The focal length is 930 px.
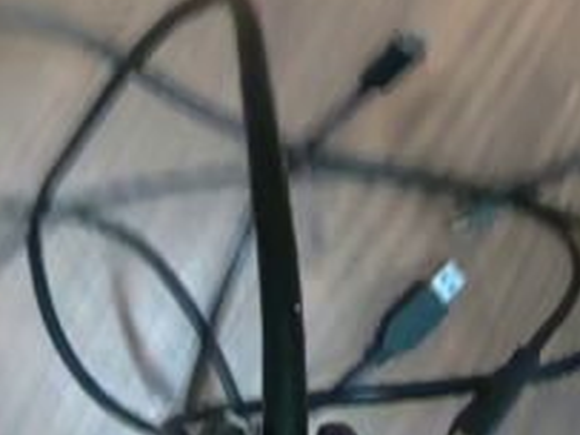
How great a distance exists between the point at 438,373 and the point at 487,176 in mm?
79

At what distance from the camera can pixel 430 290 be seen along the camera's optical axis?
36.2cm

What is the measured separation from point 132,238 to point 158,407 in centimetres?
6.5

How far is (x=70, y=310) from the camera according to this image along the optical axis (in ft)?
1.211

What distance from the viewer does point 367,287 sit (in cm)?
36.5

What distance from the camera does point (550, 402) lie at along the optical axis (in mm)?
359

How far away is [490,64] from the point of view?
0.372m

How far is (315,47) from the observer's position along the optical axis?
37.6 centimetres

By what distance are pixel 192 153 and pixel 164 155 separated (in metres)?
0.012

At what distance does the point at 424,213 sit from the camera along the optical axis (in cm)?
36.7

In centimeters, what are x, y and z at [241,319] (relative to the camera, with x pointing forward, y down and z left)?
(36.4, 3.8, 1.9)

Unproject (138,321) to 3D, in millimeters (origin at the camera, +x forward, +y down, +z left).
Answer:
(368, 40, 59)

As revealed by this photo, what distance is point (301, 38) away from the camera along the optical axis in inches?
14.81

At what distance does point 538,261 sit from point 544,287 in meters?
0.010

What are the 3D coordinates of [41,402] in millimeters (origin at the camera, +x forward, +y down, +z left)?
(366, 70, 95)

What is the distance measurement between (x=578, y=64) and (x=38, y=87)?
0.724 feet

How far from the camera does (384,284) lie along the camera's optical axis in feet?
1.197

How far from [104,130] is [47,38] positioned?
46 millimetres
